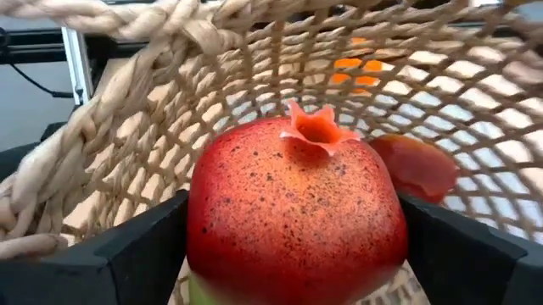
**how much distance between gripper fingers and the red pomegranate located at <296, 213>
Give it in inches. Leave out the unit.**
1.3

